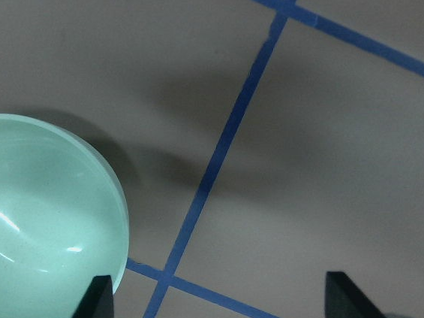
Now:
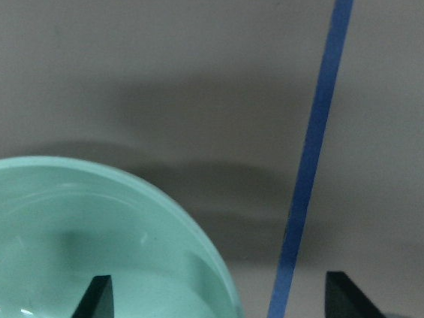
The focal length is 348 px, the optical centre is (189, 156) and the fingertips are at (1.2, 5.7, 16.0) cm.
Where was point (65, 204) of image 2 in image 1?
[38, 150]
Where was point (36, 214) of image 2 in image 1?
[20, 154]
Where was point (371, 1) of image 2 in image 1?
[282, 57]
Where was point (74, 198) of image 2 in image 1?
[44, 147]
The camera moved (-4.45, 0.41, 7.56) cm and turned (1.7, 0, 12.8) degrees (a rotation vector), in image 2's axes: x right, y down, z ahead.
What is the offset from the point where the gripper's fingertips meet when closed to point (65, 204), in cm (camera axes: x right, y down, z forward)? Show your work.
Same point in image 1: (38, 150)
Lens distortion: small
Corrected for the turn = (38, 150) rotated by (-1.7, 0, -12.8) degrees = (41, 194)
Disparity in x = 41 - 65 = -24 px
Pixels from centre = 41 - 189 = -148 px
Depth = (focal length · move right - pixels from centre · move ahead) / disparity = (348 · (-4.45) - (-148) · 7.56) / (-24) = (-1548.6 - (-1118.88)) / (-24) = -429.72 / (-24) = 17.9 cm
Right of the camera = (x - centre x) · depth / focal length = (65 - 189) · 17.9 / 348 = -6.4 cm
Down from the camera = (y - centre y) · depth / focal length = (204 - 156) · 17.9 / 348 = 2.5 cm
From the fingertips = (right, down, depth) - fingertips = (-6.4, 2.5, 17.9) - (1.2, 5.7, 16.0) = (-7.6, -3.2, 1.9) cm
Is that point where the fingertips would close? no
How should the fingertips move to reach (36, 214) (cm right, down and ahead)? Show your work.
Same point in image 1: (20, 154)
Lens distortion: small
Corrected for the turn = (20, 154) rotated by (-1.7, 0, -12.8) degrees = (25, 202)
Disparity in y = 202 - 214 = -12 px
Pixels from centre = 202 - 156 = 46 px
Depth = (focal length · move down - pixels from centre · move ahead) / disparity = (348 · 0.41 - 46 · 7.56) / (-12) = (142.68 - 347.76) / (-12) = -205.08 / (-12) = 17.1 cm
Right of the camera = (x - centre x) · depth / focal length = (36 - 189) · 17.1 / 348 = -7.5 cm
Down from the camera = (y - centre y) · depth / focal length = (214 - 156) · 17.1 / 348 = 2.9 cm
From the fingertips = (right, down, depth) - fingertips = (-7.5, 2.9, 17.1) - (1.2, 5.7, 16.0) = (-8.7, -2.8, 1.1) cm
Is that point where the fingertips would close? no
